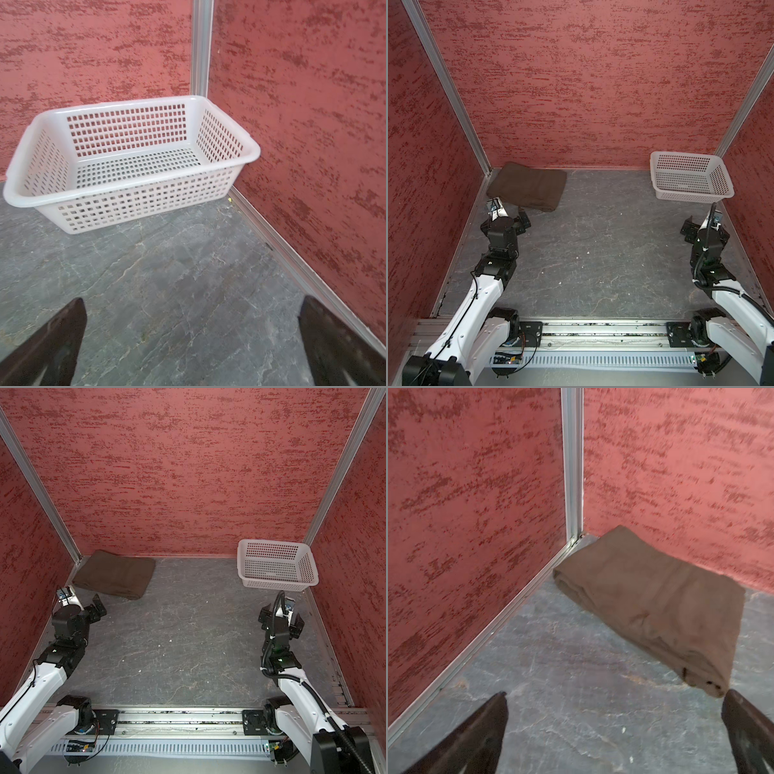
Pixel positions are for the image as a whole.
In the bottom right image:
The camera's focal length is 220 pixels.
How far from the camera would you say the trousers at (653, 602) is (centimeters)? 38.9 centimeters
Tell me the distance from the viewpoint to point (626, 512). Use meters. 0.531 meters
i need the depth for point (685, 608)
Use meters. 0.373 meters
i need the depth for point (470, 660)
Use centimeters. 35.2 centimeters
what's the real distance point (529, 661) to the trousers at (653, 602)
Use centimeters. 22.9 centimeters
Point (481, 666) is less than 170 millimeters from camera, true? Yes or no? no
